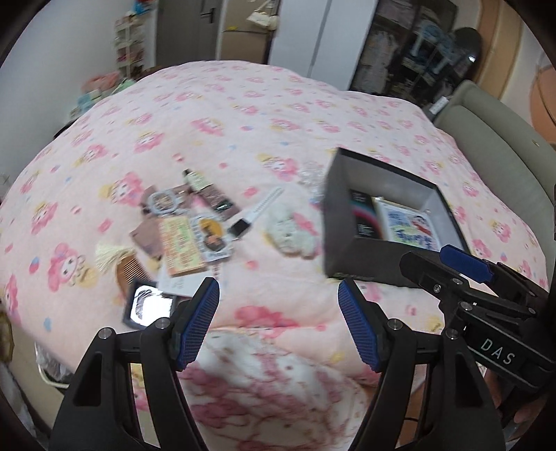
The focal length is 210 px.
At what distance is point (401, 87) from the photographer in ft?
4.842

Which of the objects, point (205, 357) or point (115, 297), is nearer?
point (205, 357)

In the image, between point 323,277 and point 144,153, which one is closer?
point 323,277

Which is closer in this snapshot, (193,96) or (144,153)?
(144,153)

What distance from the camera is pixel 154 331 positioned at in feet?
0.219

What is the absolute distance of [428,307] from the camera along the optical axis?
29.4cm

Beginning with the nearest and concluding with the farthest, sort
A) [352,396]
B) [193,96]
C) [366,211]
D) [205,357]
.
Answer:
[205,357] < [352,396] < [366,211] < [193,96]

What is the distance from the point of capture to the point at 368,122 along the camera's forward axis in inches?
31.34

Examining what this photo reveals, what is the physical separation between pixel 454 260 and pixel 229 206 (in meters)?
0.348

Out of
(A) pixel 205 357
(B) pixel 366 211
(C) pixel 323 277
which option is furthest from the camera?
(B) pixel 366 211

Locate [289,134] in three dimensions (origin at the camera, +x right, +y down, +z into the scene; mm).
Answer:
(38, -266, 569)

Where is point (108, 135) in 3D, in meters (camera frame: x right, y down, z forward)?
(-0.465, -0.255, 0.414)

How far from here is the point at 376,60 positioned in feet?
4.333

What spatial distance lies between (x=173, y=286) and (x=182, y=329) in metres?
0.203

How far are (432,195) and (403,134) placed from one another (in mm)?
536

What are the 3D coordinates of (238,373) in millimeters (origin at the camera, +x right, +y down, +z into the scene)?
(-31, 122, 145)

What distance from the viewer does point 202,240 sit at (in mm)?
309

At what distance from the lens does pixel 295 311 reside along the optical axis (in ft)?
0.892

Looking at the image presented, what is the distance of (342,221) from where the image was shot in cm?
30.8

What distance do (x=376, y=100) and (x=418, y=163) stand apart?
0.642 meters

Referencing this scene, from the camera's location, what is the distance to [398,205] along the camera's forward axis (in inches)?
17.79

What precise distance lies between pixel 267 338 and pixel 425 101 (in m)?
2.367

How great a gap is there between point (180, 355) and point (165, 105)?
70.3 cm
